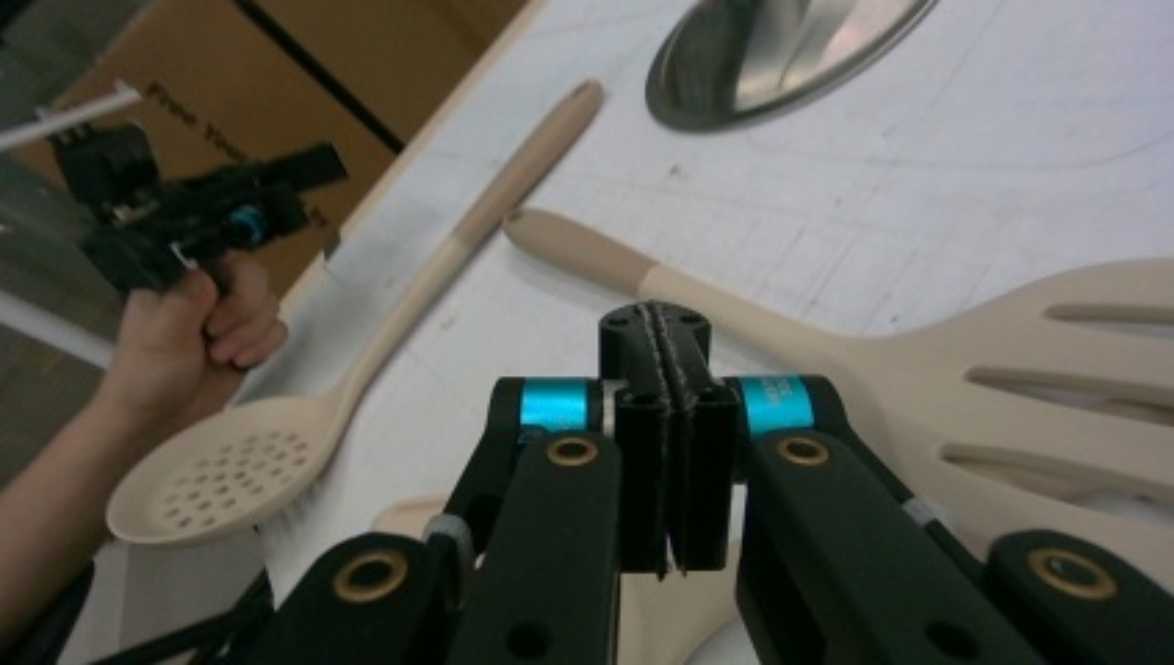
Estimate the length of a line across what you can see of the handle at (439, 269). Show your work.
Real size ≈ 21.4 cm
Endpoints: (344, 384), (597, 83)
Size in pixels = √((597 - 344)² + (384 - 83)²) = 393 px
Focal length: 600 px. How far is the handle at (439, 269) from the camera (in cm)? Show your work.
Depth = focal length × real size / size in pixels = 600 × 21.4 / 393 = 32.7 cm
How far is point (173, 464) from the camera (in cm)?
31.2
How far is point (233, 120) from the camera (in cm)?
164.5
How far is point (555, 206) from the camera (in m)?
0.311
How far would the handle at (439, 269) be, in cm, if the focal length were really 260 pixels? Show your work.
Depth = focal length × real size / size in pixels = 260 × 21.4 / 393 = 14.2 cm
